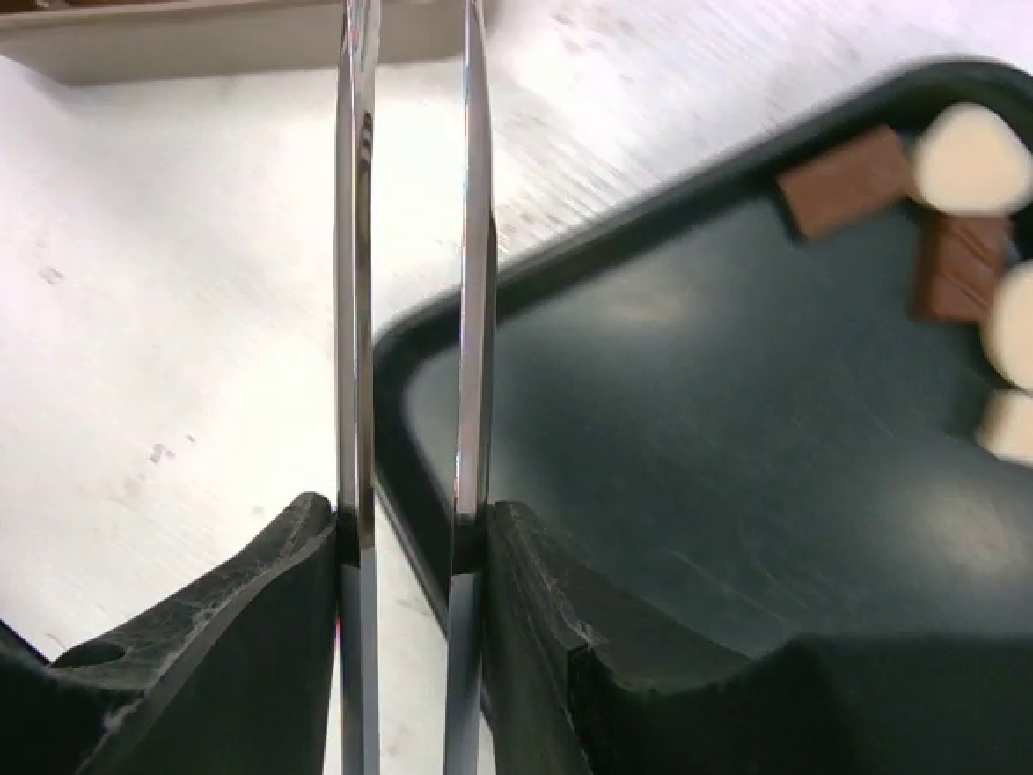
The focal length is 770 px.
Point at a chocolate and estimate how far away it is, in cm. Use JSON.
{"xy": [843, 185], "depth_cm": 23.9}
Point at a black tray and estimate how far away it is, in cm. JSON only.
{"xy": [739, 414], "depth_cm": 26.9}
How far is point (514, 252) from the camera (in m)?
0.28
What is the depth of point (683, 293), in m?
0.27
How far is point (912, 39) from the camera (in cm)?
24.5
